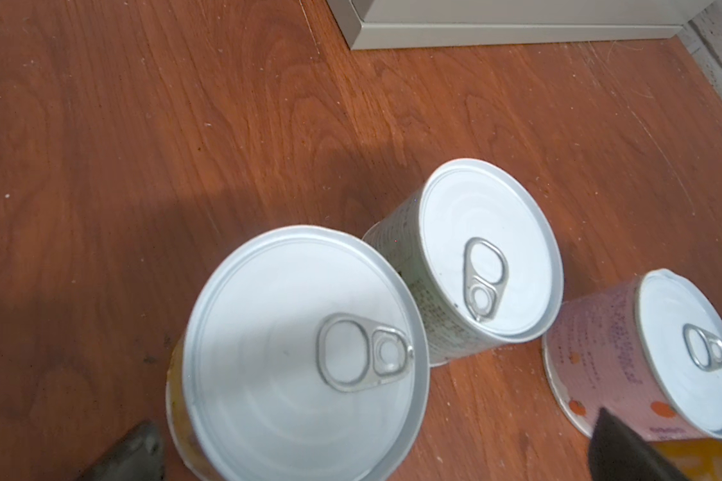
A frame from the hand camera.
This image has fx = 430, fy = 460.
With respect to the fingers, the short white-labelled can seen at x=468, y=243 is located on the right.
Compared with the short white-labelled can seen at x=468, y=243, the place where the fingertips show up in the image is lower.
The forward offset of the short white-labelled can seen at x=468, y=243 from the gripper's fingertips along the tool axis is 8.7 cm.
